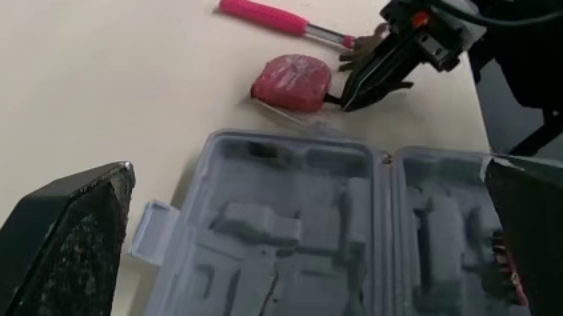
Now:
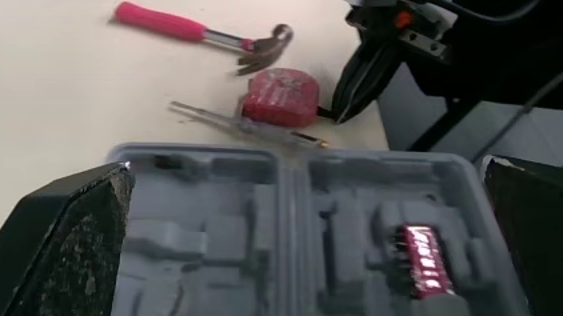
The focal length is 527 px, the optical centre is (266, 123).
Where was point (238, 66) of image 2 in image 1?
[339, 62]
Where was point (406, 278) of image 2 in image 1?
[505, 282]
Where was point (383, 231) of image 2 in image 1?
[480, 233]
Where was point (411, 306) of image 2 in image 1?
[509, 310]
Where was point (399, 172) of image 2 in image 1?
hidden
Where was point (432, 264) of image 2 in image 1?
hidden
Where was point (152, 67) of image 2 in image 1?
[253, 57]
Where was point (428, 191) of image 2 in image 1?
hidden
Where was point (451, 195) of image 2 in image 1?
hidden
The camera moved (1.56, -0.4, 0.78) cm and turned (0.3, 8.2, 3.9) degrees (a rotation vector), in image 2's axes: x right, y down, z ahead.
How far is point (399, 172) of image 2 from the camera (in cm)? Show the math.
Match in image 1: hidden, so can't triangulate
Depth by eye ≈ 35.1 cm
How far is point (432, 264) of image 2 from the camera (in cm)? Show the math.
Match in image 1: hidden, so can't triangulate
Depth by eye ≈ 28.7 cm
